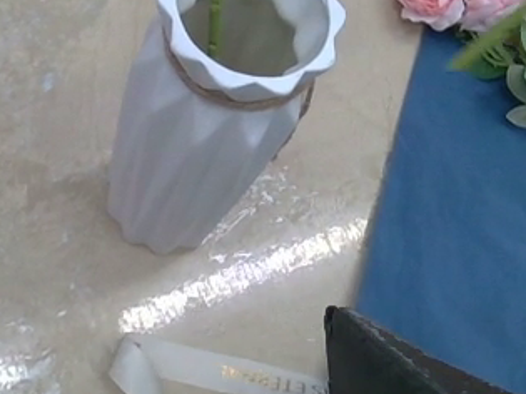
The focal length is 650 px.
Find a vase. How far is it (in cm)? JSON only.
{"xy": [204, 122], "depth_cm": 26.3}
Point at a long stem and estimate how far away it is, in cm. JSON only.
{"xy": [216, 14], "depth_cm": 26.9}
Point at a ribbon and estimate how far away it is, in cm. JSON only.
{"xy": [146, 363], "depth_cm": 41.2}
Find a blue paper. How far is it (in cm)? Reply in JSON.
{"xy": [505, 271], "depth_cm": 48.6}
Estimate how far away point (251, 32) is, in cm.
28.5
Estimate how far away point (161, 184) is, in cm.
32.7
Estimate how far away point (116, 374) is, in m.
0.405
